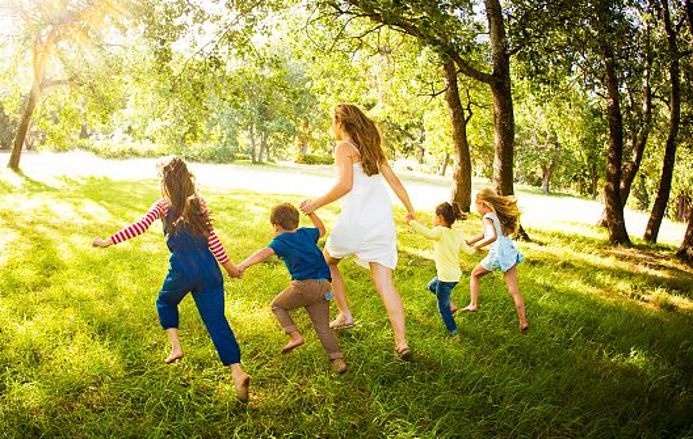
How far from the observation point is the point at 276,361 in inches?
175

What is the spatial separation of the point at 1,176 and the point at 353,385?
21956mm

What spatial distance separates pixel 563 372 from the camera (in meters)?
4.72

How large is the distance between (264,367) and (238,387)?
587mm

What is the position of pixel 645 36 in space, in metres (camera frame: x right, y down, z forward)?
(6.59, -4.10, 10.59)

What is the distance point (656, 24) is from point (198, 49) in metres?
11.6

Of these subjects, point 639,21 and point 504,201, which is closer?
point 504,201

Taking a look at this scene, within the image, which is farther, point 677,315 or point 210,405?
point 677,315

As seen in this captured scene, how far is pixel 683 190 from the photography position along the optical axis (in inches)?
1307

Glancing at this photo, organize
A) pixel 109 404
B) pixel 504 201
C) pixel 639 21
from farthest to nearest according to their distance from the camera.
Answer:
pixel 639 21 > pixel 504 201 > pixel 109 404

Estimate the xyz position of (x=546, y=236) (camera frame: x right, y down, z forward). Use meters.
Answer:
(5.61, 0.46, 13.44)

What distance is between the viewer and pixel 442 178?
4221 cm

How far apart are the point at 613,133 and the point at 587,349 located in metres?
9.17

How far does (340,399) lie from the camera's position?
12.9ft

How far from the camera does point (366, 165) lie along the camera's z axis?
451 centimetres

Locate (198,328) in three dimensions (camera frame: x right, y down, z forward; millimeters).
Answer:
(-1651, 1204, 4989)

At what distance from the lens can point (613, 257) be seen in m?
11.3

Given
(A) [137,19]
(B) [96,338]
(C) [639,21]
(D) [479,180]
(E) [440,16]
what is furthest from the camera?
(D) [479,180]

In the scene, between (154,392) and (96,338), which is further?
(96,338)

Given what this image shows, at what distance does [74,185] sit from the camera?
59.8ft

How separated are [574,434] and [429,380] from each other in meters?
1.18

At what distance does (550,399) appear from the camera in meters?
4.23

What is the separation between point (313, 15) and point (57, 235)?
28.0ft
